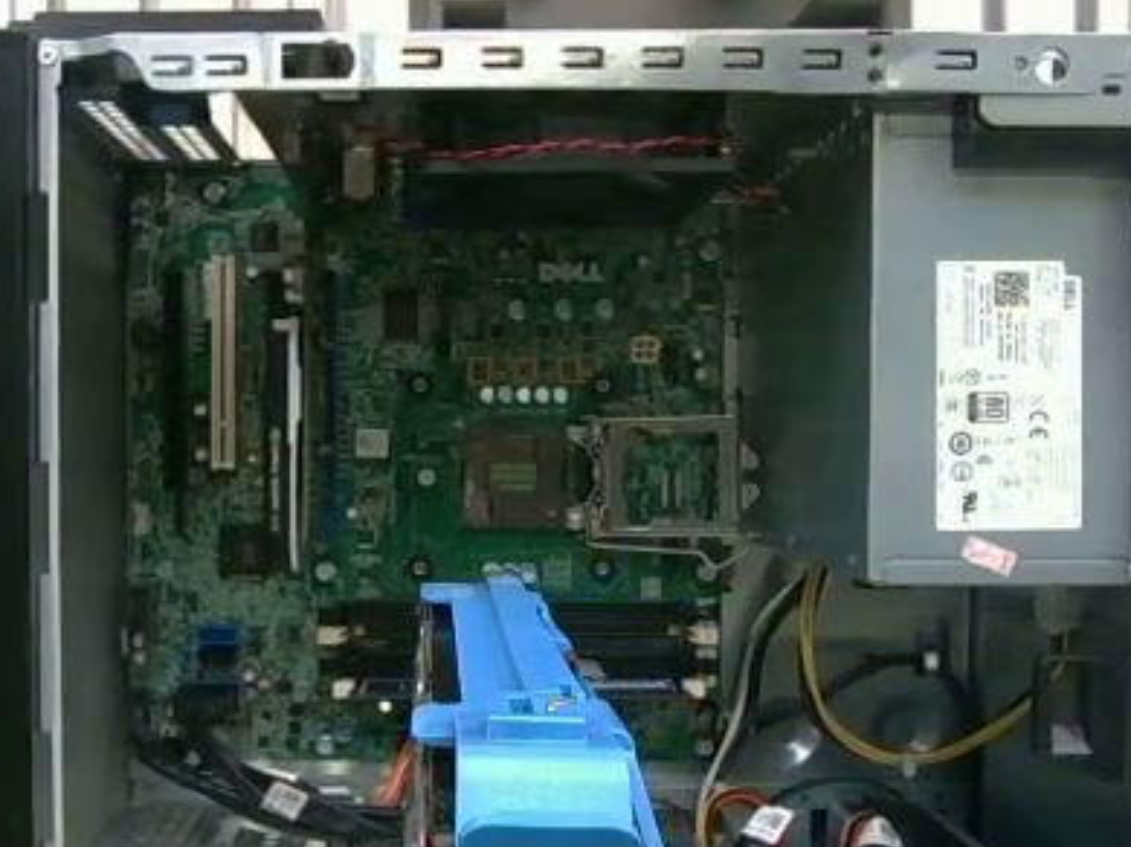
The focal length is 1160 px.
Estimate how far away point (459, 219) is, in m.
0.418
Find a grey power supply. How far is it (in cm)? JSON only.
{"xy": [981, 364], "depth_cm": 33.0}
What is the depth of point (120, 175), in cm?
46.5
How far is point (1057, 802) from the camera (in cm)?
39.5
